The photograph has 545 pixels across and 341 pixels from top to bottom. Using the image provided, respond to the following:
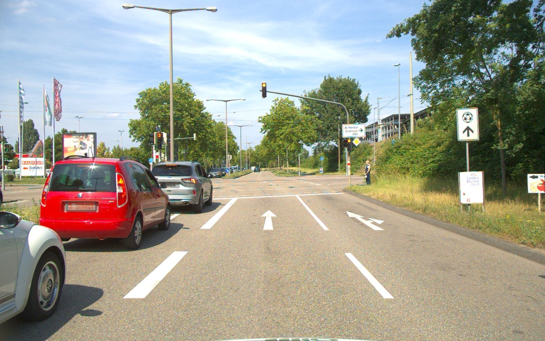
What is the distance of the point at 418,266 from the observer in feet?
23.3

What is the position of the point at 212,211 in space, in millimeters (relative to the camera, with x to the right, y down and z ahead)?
(-2207, 1418, 15673)

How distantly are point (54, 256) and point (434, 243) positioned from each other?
7.24 meters

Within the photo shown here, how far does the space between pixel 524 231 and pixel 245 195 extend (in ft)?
53.1

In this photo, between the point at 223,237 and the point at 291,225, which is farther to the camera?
the point at 291,225

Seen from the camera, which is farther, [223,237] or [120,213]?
[223,237]

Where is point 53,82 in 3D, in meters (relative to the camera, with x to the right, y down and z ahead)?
(-26.95, -9.75, 55.33)

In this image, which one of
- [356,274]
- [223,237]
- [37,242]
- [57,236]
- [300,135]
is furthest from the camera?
[300,135]

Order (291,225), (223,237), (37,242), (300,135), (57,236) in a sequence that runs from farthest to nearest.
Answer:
(300,135), (291,225), (223,237), (57,236), (37,242)

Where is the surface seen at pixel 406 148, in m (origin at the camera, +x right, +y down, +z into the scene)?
(9.61, -1.36, 34.03)

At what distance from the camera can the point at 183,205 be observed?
14745 mm

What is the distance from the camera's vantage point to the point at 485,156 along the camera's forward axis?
23023mm

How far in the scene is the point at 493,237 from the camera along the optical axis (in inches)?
365

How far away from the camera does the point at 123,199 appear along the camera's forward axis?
798 cm

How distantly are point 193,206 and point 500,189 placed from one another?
12.8 meters

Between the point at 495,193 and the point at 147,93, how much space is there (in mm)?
54359

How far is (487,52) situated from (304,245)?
844cm

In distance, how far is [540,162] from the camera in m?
19.2

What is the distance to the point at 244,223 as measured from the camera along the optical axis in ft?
40.9

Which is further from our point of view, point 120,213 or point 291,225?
point 291,225

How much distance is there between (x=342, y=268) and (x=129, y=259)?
136 inches

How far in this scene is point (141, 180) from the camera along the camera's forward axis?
8343mm

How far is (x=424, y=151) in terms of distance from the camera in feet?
94.5
